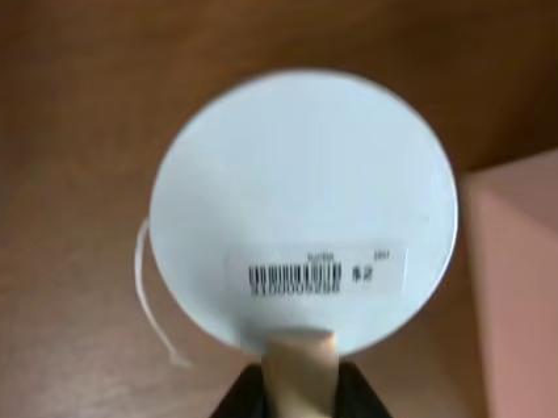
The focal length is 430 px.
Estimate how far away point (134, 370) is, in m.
0.193
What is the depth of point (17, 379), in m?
0.189
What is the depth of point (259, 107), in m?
0.071
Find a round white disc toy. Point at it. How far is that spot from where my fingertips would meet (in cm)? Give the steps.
Where the fingertips would meet: at (301, 384), depth ≈ 9.5 cm
Round white disc toy: at (303, 193), depth ≈ 7.4 cm
Ahead = object depth - fingertip depth = 7.4 - 9.5 = -2.1 cm
Right of the fingertips ≈ 0.1 cm
Down from the fingertips ≈ -4.1 cm
Total distance = sqrt(ahead^2 + right^2 + down^2) = sqrt((-2.1)^2 + 0.1^2 + (-4.1)^2) = 4.6 cm
